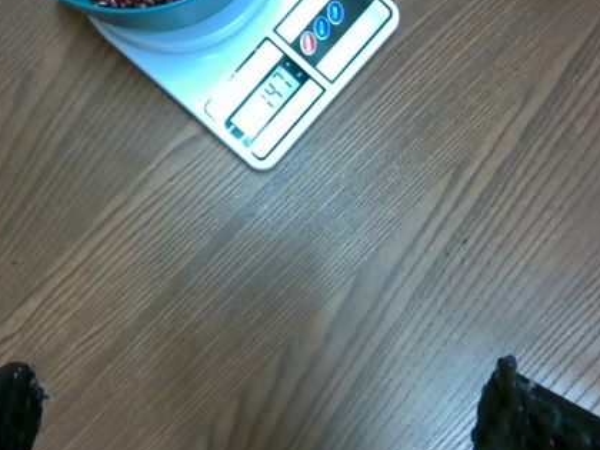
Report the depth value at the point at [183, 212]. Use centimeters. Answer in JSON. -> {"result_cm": 33.4}
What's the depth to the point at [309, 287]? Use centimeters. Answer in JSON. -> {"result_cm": 33.5}
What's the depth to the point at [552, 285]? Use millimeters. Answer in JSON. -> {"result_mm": 340}
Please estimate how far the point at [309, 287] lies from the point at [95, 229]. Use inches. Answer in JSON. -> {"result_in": 6.4}
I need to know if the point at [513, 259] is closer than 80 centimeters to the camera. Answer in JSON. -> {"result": true}
